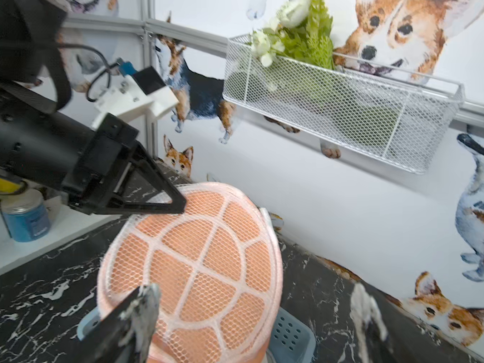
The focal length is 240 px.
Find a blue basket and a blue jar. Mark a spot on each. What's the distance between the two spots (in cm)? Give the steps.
Blue basket: at (292, 339), depth ≈ 41.0 cm
Blue jar: at (26, 216), depth ≈ 48.4 cm
Difference in the image plane ≈ 55.7 cm
Depth difference = 48.4 - 41.0 = 7.4 cm
Distance = sqrt(difference in the image plane^2 + depth difference^2) = sqrt(55.7^2 + 7.4^2) = 56.2 cm
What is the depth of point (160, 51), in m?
0.745
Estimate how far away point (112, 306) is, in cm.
18.3
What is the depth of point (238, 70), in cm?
46.9
